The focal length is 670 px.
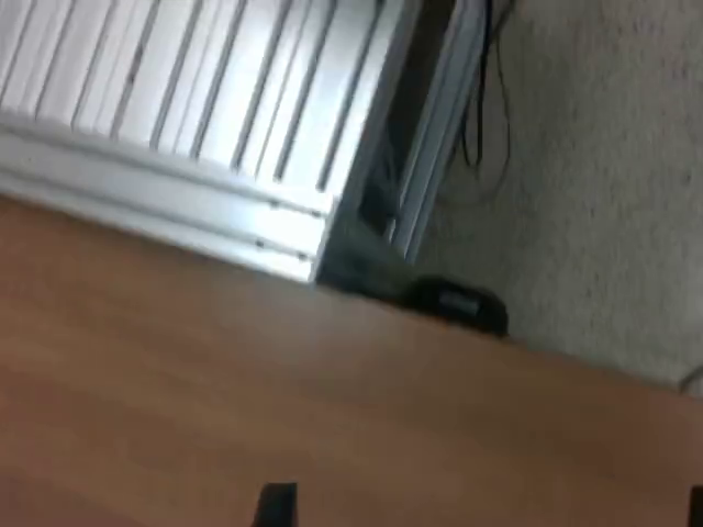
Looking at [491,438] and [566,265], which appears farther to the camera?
[566,265]

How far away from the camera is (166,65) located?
1.497 ft

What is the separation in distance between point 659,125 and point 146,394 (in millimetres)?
1018

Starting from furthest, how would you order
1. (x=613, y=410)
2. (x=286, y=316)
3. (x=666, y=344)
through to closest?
(x=666, y=344) > (x=286, y=316) > (x=613, y=410)

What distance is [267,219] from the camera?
1.438 feet

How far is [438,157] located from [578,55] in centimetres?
35.9

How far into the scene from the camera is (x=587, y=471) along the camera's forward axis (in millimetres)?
451

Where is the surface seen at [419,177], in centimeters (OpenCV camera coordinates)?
(11.1, -14.3, 108.6)

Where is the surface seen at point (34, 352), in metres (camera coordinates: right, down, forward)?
(-0.244, 0.068, 0.524)

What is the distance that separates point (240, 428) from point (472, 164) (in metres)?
0.847

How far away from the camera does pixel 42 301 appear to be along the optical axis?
526mm

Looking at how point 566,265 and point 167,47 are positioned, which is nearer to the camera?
point 167,47

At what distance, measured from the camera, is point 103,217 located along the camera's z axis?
1.494ft

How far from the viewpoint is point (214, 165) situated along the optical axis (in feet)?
1.454

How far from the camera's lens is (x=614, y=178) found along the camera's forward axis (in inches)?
46.48

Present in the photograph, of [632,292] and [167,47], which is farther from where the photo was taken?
[632,292]

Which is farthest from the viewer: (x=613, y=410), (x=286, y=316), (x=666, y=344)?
(x=666, y=344)

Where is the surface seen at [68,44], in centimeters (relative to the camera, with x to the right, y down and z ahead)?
(-19.6, -15.4, 47.1)

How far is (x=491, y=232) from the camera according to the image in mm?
1206

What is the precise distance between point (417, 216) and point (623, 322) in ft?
1.336

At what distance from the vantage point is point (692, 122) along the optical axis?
3.829 ft

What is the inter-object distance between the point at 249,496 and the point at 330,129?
0.880ft

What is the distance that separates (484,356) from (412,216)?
0.633m
